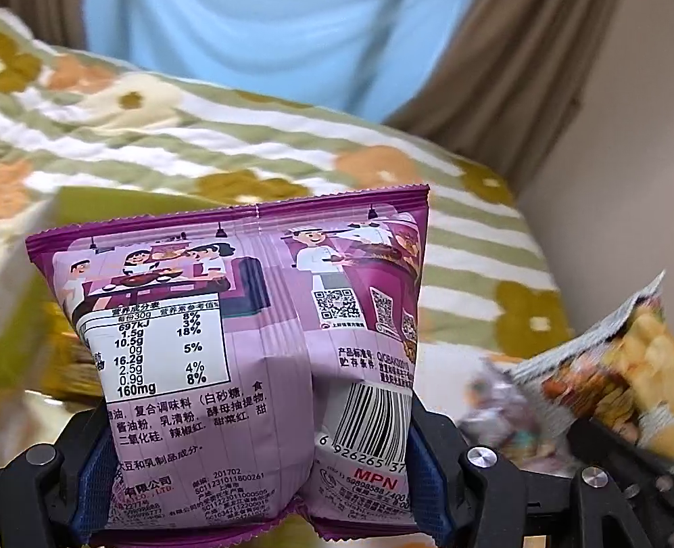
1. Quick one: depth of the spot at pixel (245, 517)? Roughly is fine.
About 8 centimetres
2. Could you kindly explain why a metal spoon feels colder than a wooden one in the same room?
Metal conducts heat away from your hand faster than wood does, so it feels colder.
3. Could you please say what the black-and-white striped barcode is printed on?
The purple packet
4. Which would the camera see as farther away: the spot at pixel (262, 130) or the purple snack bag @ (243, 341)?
The spot at pixel (262, 130)
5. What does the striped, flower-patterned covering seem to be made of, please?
It seems to be made of soft fabric.
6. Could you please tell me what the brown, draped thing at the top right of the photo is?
A curtain
